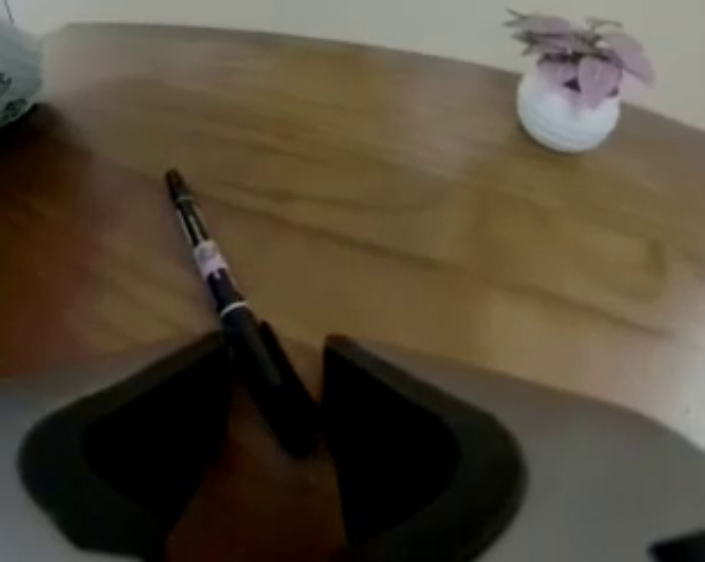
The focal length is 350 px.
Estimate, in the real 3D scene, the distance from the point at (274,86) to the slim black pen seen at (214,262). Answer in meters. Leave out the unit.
0.162
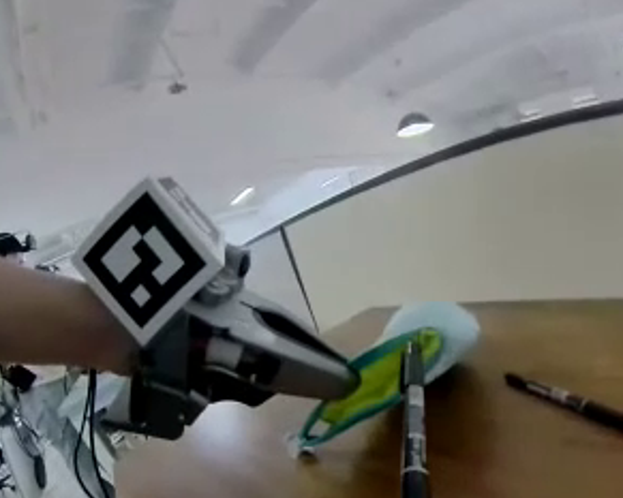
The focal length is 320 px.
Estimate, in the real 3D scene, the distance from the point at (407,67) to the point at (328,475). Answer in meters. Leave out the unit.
5.762
